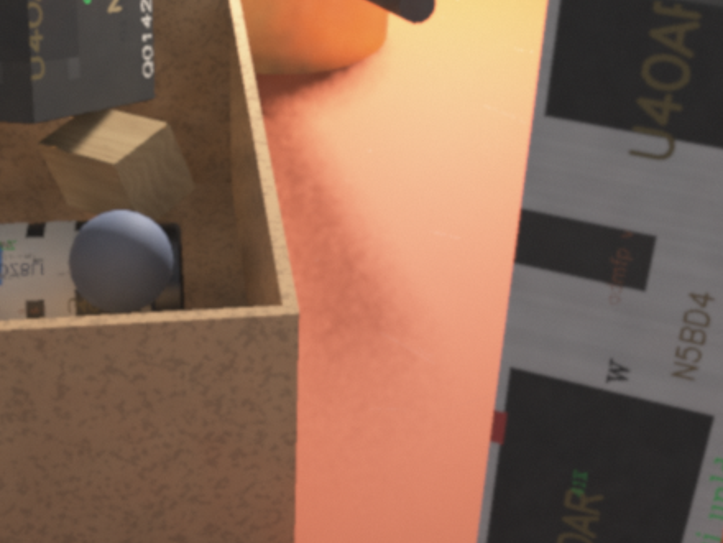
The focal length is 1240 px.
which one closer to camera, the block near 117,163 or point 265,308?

point 265,308

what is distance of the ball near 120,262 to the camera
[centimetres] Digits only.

50.0

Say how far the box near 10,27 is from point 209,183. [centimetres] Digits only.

23.1

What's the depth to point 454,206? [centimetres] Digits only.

72.0

